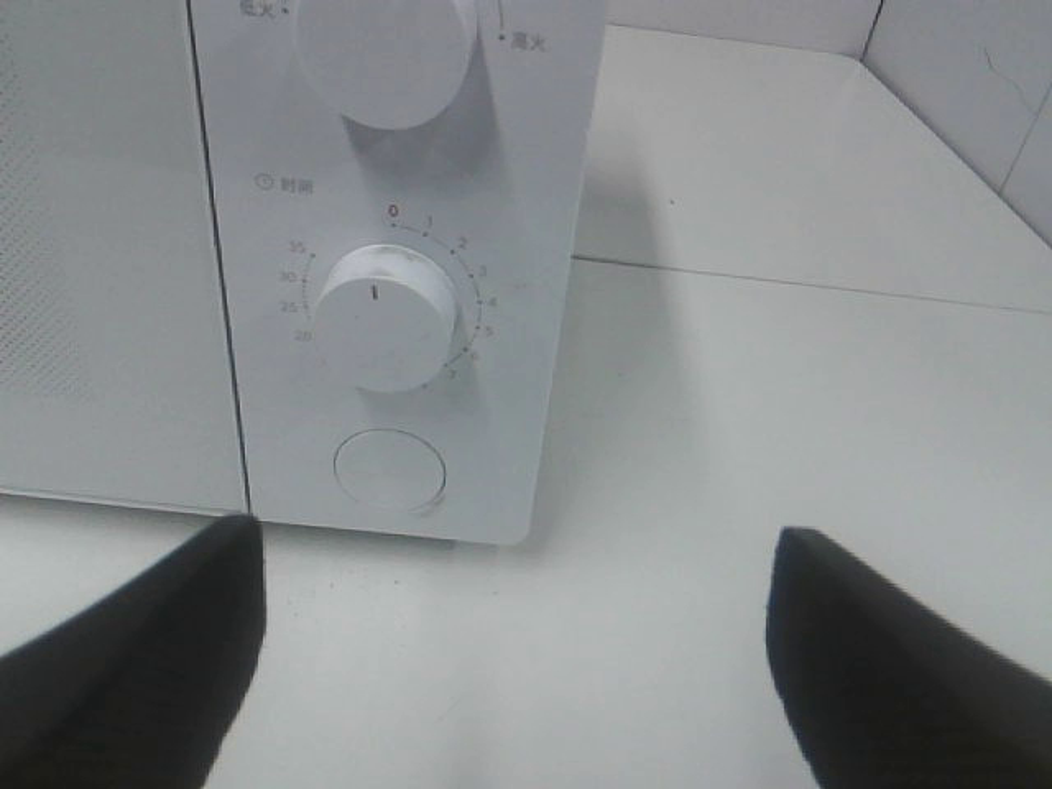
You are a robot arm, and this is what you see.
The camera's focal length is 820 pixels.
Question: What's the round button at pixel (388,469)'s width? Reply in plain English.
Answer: About 3 centimetres.

